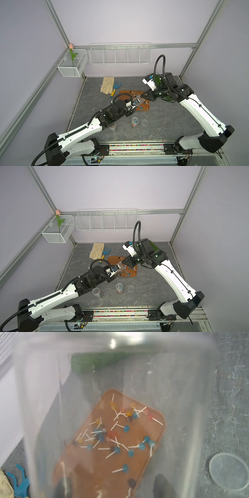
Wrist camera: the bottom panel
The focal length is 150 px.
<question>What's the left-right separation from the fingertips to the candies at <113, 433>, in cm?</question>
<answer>1.2 right</answer>
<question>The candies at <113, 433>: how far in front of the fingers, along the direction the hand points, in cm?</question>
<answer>23.5</answer>
